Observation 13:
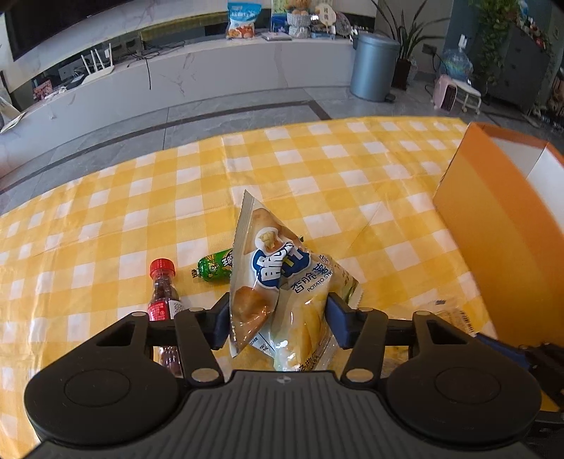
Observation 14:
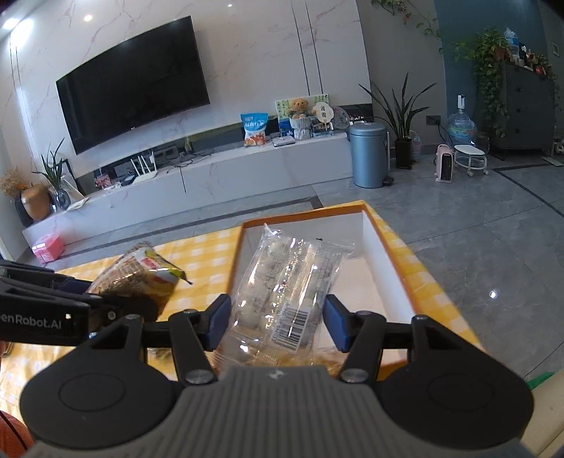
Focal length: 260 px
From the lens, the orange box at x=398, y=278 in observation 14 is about 28.5 cm away.
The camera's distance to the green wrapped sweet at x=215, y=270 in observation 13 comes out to 20.8 cm.
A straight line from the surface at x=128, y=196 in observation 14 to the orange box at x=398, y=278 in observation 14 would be 187.6 cm long.
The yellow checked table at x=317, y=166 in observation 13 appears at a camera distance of 31.9 cm.
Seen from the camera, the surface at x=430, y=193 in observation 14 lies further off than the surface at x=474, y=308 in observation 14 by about 69.2 cm.
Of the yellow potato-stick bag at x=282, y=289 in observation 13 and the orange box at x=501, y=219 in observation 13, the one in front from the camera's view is the yellow potato-stick bag.
